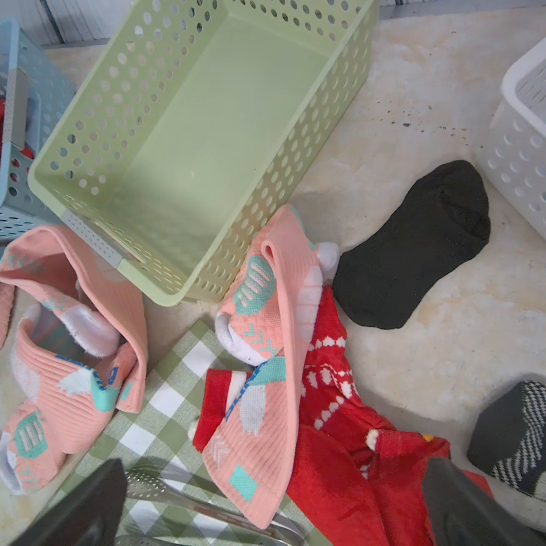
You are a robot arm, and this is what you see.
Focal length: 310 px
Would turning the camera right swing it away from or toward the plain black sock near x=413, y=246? toward
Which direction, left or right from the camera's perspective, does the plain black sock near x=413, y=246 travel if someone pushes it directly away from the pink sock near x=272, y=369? right
